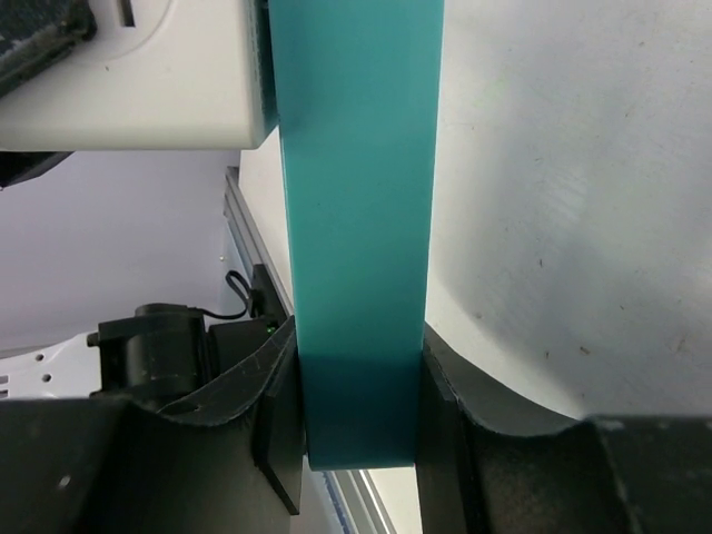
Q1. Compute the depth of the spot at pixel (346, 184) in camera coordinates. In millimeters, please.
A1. The camera is 91 millimeters from the spot at pixel (346, 184).

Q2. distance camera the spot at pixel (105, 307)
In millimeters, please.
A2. The depth is 650 millimeters.

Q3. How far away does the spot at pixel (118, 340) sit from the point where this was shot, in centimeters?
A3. 33.7 centimeters or so.

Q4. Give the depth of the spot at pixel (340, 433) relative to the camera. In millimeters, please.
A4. Estimated at 119 millimeters.

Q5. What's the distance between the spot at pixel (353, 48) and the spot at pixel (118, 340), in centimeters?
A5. It comes to 33.3 centimeters.

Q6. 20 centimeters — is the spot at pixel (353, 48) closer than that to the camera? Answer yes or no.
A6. Yes

